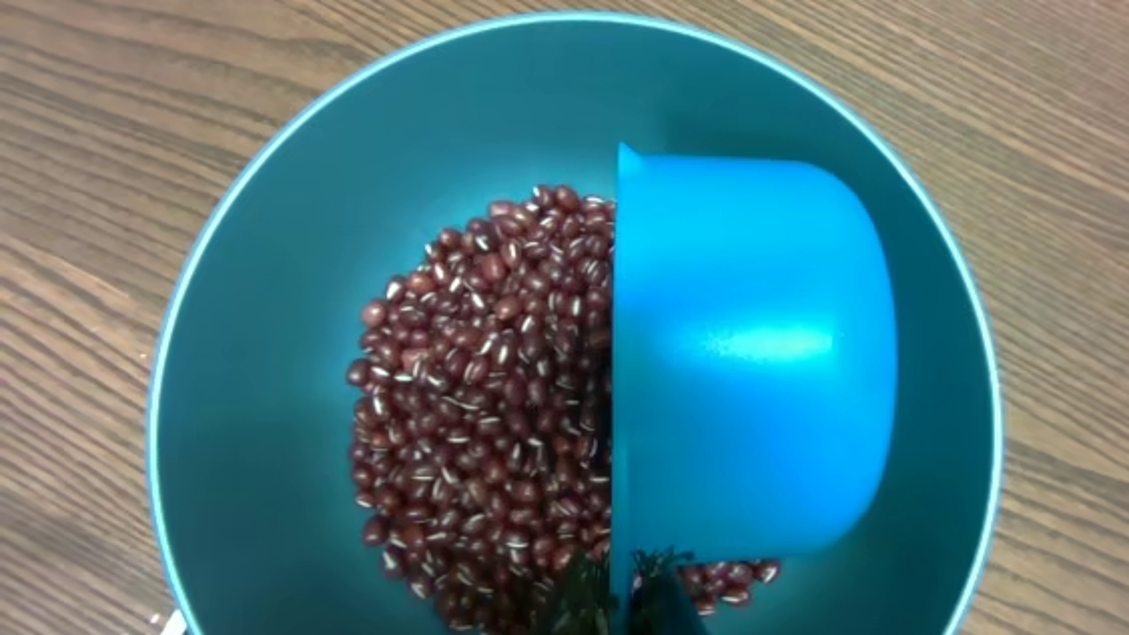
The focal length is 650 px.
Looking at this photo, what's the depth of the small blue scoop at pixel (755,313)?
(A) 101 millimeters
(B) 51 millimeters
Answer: A
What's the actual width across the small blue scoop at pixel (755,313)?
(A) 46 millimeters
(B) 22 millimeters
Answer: A
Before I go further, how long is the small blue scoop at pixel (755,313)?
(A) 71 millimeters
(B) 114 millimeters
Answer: A
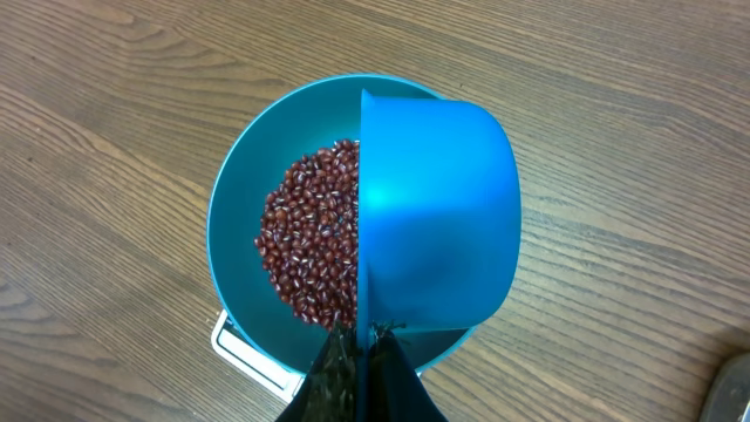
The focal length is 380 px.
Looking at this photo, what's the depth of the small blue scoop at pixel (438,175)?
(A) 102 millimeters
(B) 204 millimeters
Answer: A
